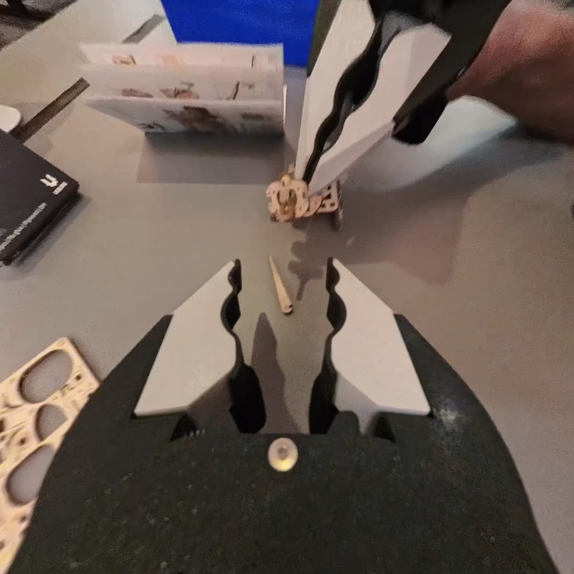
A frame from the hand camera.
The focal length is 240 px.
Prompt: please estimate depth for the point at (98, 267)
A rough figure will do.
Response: 21 centimeters

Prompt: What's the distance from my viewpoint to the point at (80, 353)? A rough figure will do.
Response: 18 centimeters

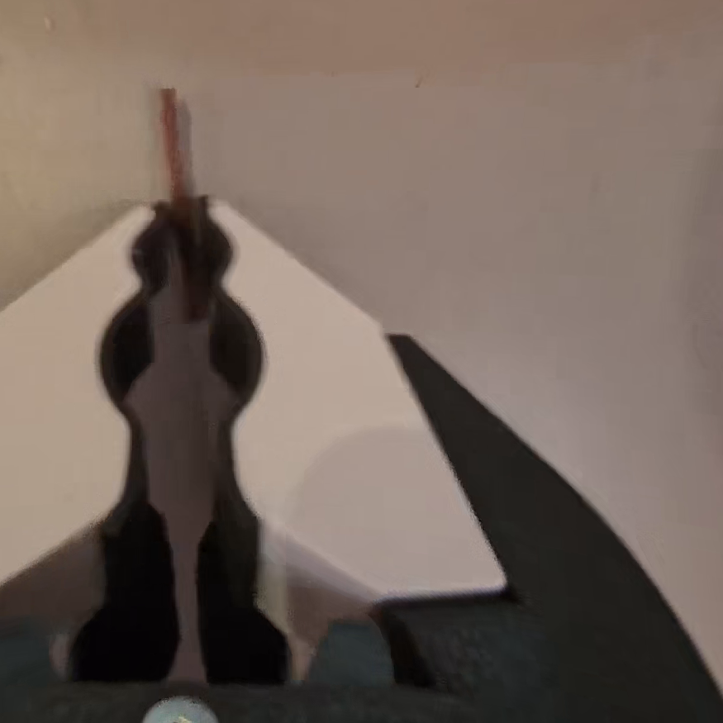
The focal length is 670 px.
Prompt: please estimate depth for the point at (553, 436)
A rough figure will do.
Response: 17 centimeters

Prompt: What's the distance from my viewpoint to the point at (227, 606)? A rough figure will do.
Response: 15 centimeters

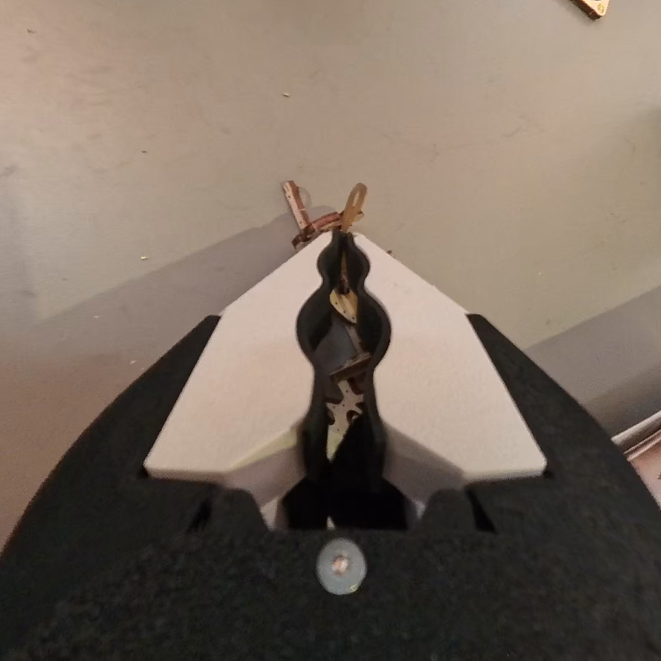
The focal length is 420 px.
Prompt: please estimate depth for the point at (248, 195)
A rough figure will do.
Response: 16 centimeters

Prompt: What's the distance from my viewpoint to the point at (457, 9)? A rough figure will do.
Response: 18 centimeters

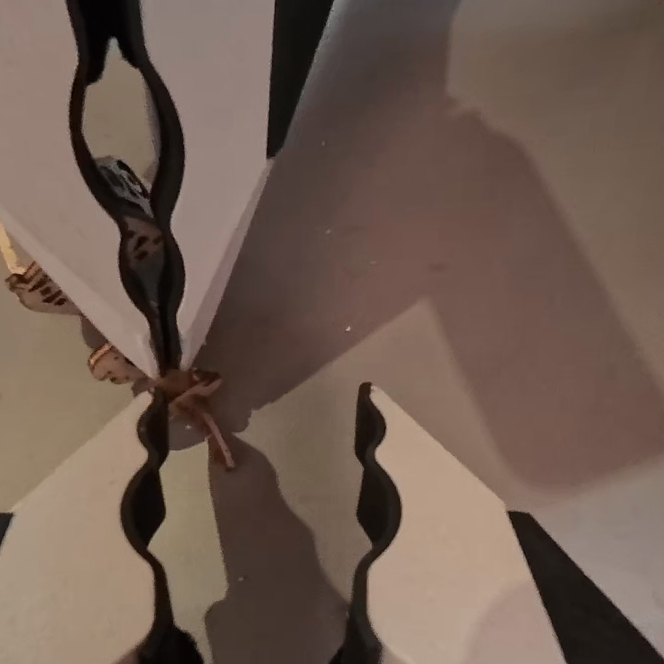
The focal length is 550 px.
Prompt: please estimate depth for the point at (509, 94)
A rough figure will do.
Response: 23 centimeters

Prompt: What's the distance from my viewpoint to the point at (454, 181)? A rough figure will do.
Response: 21 centimeters

